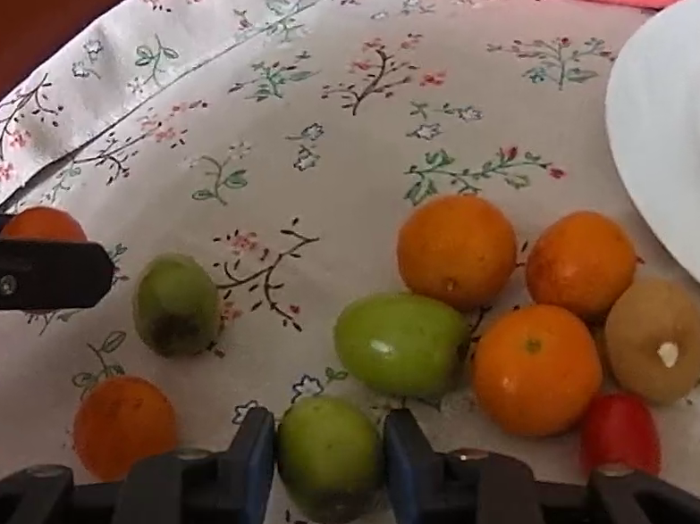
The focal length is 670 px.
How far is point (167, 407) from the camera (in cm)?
18.2
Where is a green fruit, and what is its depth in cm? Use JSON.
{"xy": [399, 343], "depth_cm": 16.4}
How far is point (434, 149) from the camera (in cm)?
23.8
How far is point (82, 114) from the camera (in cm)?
31.5
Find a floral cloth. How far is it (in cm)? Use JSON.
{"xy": [265, 109], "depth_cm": 28.3}
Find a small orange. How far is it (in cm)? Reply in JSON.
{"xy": [537, 375], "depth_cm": 14.7}
